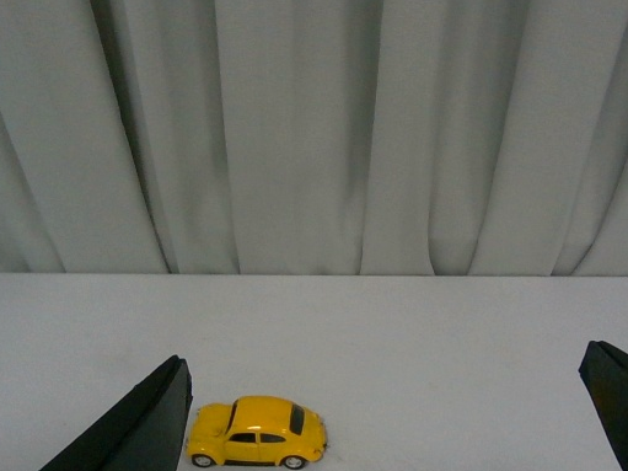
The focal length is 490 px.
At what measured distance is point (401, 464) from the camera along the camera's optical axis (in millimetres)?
373

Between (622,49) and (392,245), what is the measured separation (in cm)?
28.9

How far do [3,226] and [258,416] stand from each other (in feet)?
1.423

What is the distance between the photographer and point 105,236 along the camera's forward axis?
1.931 ft

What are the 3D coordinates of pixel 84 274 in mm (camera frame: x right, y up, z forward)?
(-290, -50, 621)

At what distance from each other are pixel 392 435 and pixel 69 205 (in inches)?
16.93

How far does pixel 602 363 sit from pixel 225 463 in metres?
0.347

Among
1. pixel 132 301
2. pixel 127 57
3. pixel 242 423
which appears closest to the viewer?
pixel 242 423

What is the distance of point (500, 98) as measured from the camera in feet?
1.558

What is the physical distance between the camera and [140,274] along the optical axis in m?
0.620

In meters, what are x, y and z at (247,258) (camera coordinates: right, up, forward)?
(-0.080, -0.028, 0.591)

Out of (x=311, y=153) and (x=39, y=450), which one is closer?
(x=39, y=450)

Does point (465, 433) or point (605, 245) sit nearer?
point (465, 433)

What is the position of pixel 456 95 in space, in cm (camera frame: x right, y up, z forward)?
(13.7, 13.5, 47.1)

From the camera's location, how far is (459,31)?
0.441 m

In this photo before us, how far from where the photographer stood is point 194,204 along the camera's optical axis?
559 mm

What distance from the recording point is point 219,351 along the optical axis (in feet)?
1.621

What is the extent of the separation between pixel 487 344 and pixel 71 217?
0.482 m

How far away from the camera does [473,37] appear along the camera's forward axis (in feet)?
1.461

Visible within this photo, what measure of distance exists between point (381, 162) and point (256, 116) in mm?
133

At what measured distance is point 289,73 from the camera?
45.9 cm

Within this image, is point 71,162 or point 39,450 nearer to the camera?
point 39,450

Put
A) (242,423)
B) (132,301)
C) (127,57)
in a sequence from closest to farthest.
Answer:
(242,423)
(127,57)
(132,301)
